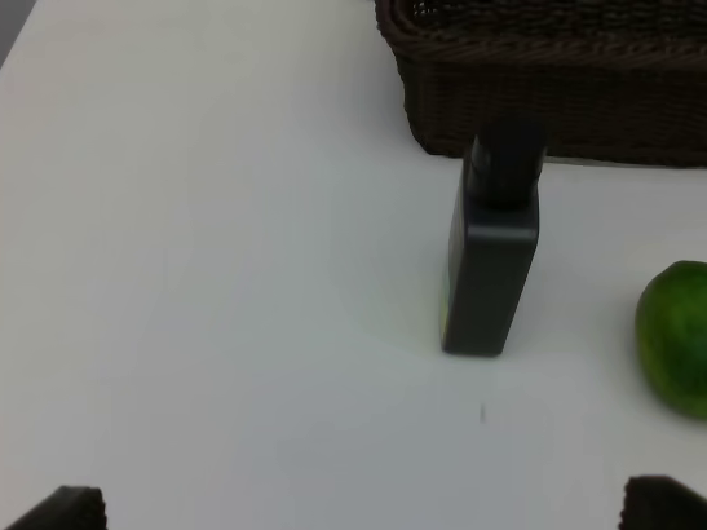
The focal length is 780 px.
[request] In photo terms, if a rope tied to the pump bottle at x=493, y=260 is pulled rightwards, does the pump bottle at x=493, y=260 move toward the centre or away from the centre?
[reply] Away from the centre
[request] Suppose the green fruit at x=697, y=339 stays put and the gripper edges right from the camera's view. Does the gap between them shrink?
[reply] Yes
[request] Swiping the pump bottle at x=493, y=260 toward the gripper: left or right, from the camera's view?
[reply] Left
